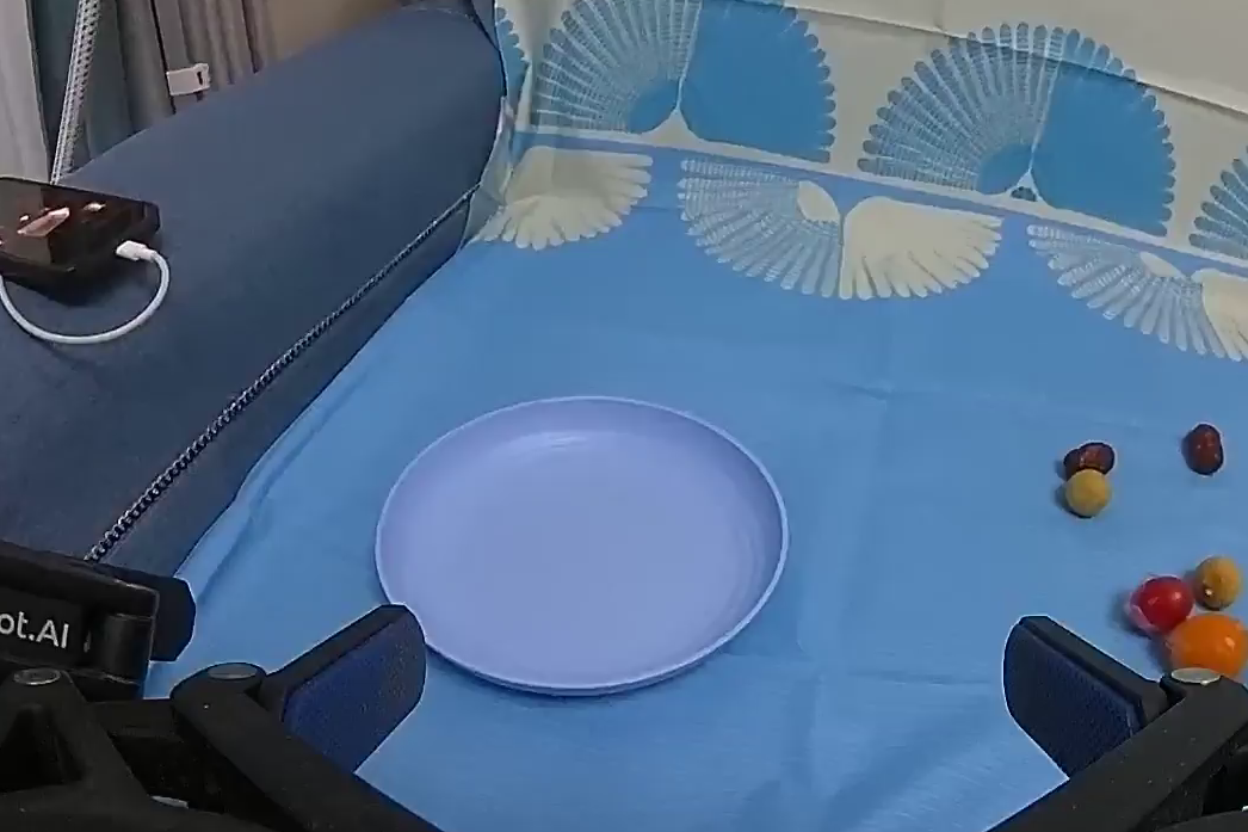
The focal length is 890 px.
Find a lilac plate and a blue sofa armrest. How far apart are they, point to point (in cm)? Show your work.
Lilac plate: pixel (587, 543), depth ≈ 43.8 cm
Blue sofa armrest: pixel (315, 188), depth ≈ 51.9 cm
Offset across the image ≈ 28.4 cm
Depth offset = 51.9 − 43.8 = 8.1 cm
Straight-line distance = √(offset across the image² + depth offset²) = √(28.4² + 8.1²) = 29.5 cm
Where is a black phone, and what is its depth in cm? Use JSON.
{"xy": [37, 235], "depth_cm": 35.2}
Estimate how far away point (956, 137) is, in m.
0.712
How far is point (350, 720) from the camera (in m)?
0.104
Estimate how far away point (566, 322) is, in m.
0.615
